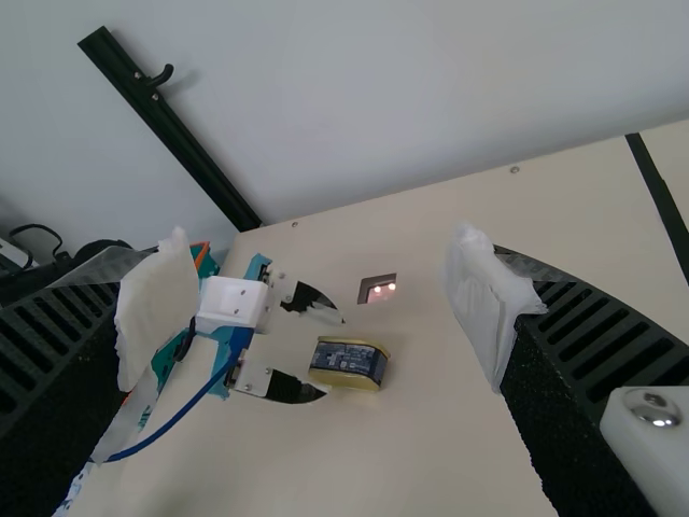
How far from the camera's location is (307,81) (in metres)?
0.724

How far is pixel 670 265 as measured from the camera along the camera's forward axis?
1.557ft

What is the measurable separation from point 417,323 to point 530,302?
51.0 cm

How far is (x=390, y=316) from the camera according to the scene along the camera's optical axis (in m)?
0.616

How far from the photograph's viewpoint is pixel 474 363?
1.674 ft

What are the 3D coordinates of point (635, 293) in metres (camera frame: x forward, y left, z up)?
(0.473, -0.328, -0.040)

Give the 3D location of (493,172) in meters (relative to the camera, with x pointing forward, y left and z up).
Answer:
(0.711, -0.249, 0.143)

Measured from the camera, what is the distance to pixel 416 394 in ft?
1.703

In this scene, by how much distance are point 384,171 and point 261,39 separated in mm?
319

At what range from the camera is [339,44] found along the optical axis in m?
0.668

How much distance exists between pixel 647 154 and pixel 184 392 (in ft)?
2.615

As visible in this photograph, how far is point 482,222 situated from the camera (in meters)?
0.648

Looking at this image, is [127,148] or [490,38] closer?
[490,38]

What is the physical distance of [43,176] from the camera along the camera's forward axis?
40.57 inches

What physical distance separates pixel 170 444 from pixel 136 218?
2.119 feet

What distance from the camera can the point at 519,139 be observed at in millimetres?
723

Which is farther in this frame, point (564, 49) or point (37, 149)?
point (37, 149)

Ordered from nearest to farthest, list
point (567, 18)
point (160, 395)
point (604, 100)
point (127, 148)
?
1. point (567, 18)
2. point (604, 100)
3. point (160, 395)
4. point (127, 148)

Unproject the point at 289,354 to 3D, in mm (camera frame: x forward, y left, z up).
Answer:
(658, 88, -151)

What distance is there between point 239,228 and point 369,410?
0.588 m

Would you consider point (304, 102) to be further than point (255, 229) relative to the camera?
No

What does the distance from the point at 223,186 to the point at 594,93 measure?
0.705m

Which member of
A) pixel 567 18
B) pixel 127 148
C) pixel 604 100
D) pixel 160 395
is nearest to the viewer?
pixel 567 18
